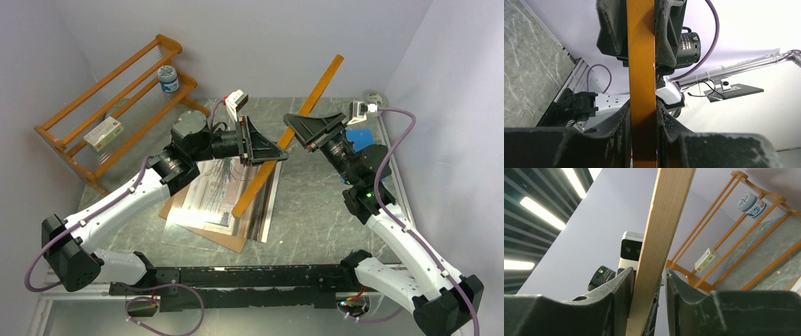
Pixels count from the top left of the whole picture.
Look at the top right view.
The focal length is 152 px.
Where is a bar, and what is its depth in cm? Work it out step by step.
Location: (641, 70)
Edge pixels: (629, 84), (654, 83)
Apparent size = √((654 − 629)² + (84 − 83)²) = 25 px
Actual size ≈ 1.9 cm
Distance = focal length × actual size / apparent size = 152 × 1.9 / 25 = 11.6 cm
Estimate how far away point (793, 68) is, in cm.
80.6
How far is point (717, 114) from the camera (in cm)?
110.2
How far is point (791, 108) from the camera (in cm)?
103.1
